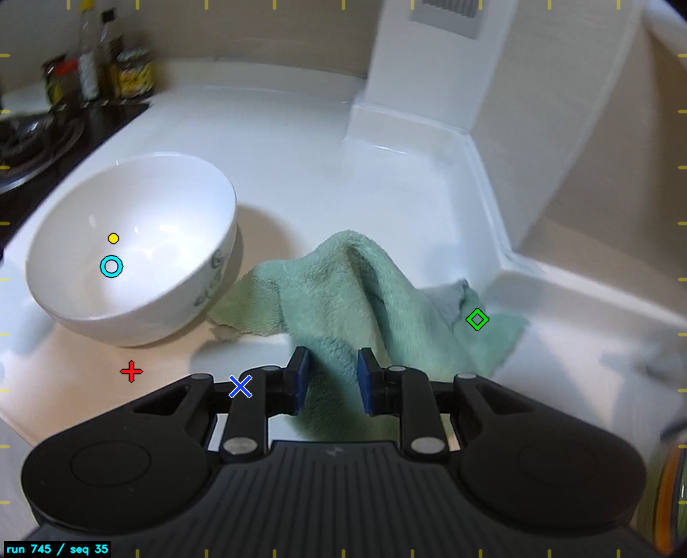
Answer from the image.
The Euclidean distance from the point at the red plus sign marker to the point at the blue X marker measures one hundred thirty-nine millimetres.
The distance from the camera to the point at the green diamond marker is two hundred four millimetres.
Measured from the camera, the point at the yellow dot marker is one hundred eighty-four millimetres away.
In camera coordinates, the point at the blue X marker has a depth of eighty-two millimetres.
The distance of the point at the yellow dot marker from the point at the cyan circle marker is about twenty-seven millimetres.
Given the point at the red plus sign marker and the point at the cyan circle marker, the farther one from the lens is the point at the cyan circle marker.
